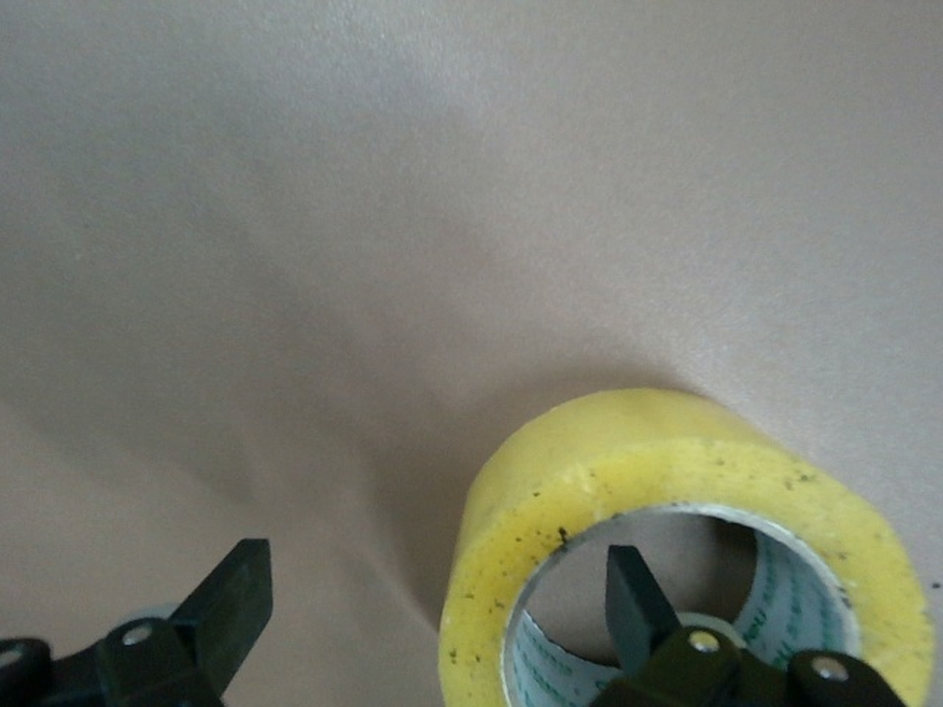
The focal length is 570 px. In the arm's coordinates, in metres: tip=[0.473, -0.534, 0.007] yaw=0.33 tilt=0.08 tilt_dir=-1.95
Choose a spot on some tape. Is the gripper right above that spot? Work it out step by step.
Tape: at (616, 455)
Going straight down, the gripper lands at: (444, 556)
Offset right in the picture ≈ 0.043 m
Offset up in the picture ≈ 0.048 m
Picture right, in the arm's axes = (cos(yaw), sin(yaw)) = (cos(0.33), sin(0.33)) = (0.946, 0.324)
Picture up, in the arm's axes = (-sin(yaw), cos(yaw)) = (-0.324, 0.946)
Move = offset right · picture right + offset up · picture up = 0.043 · (0.946, 0.324) + 0.048 · (-0.324, 0.946) = (0.025, 0.059) m
Goal = tip + move = (0.473, -0.534) + (0.025, 0.059) = (0.498, -0.475) m
Distance to move = √(0.025² + 0.059²) = 0.064 m
Lined up (within 0.02 m)? 0.064 ≥ 0.02, so no
